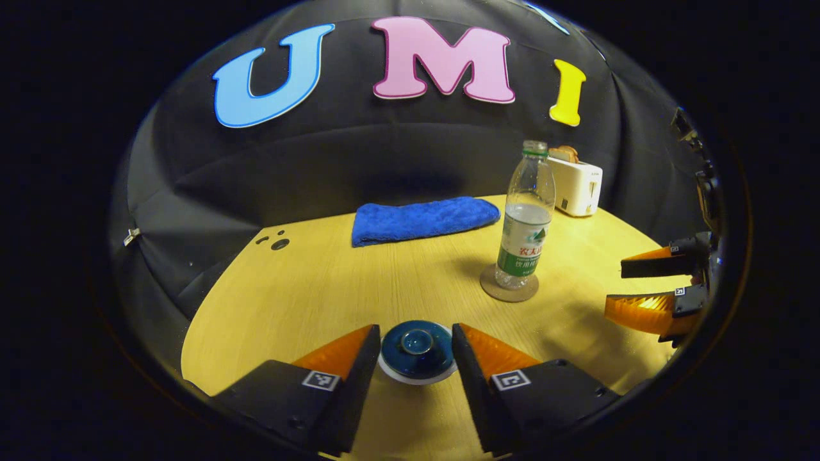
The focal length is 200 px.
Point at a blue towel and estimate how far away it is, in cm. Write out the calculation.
Location: (448, 216)
Edge pixels: (353, 226), (496, 206)
Size in pixels = √((496 − 353)² + (226 − 206)²) = 144 px
Physical size ≈ 34.8 cm
Depth = focal length × physical size ÷ size in pixels = 200 × 34.8 ÷ 144 = 48.3 cm
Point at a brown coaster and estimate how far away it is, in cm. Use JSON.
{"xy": [505, 295], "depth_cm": 25.4}
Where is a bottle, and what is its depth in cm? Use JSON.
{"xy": [530, 193], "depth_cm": 18.7}
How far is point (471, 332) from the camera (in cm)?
12.5
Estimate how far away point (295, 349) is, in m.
0.19
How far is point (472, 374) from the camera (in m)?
0.08
